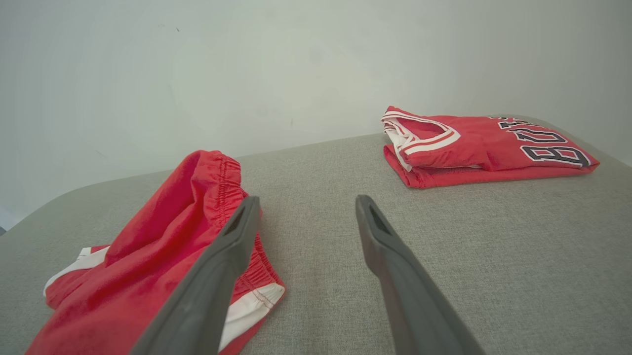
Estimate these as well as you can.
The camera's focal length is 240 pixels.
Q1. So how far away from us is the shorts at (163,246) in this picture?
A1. About 0.18 m from the camera.

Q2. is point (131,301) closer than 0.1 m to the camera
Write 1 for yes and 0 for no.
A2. 0

